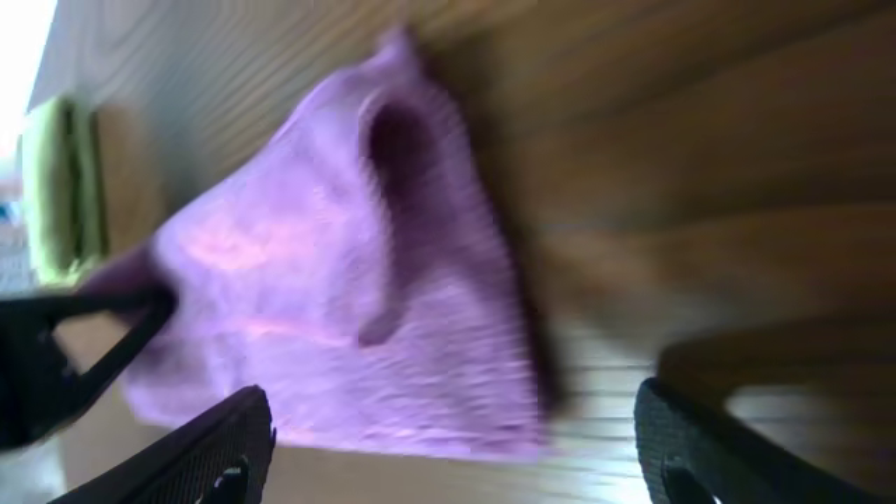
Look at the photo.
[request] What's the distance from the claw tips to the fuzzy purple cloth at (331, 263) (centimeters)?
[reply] 7.6 cm.
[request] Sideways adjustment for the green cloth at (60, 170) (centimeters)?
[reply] 32.3 cm left.
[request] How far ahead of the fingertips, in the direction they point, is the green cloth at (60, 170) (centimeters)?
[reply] 29.6 cm.
